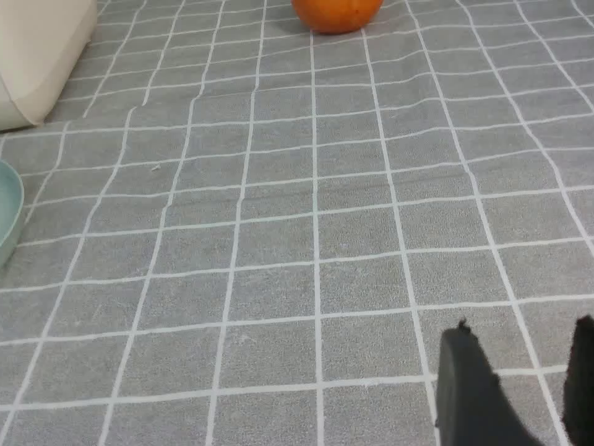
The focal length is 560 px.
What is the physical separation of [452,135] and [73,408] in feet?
0.942

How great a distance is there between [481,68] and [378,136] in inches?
4.68

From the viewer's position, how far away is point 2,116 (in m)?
0.437

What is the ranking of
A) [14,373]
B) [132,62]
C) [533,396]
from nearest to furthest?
[533,396] < [14,373] < [132,62]

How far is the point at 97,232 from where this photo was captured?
1.181 feet

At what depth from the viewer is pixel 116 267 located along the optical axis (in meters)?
0.335

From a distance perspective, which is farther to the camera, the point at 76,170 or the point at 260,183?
the point at 76,170

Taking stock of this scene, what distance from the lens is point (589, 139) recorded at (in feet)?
1.192

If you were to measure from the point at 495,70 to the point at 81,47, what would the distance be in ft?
1.244

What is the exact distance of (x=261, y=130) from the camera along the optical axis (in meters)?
0.429

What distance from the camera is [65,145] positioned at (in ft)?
1.449

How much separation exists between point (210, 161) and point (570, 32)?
32.4 centimetres

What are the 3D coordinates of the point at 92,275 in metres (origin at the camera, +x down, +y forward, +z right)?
(0.031, 0.332, -0.120)

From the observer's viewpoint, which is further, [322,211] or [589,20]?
[589,20]

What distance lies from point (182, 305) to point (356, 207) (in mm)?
119

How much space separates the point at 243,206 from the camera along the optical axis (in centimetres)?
35.9

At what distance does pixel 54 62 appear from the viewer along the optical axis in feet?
1.547

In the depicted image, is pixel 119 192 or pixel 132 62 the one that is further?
pixel 132 62

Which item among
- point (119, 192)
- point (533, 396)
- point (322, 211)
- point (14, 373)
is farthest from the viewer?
point (119, 192)

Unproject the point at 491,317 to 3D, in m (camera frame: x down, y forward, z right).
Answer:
(0.046, 0.272, 0.095)

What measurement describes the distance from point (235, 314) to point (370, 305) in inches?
2.80

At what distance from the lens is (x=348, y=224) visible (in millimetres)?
334

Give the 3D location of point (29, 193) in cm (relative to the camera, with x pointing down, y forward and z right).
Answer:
(-2.1, 40.5, -19.1)
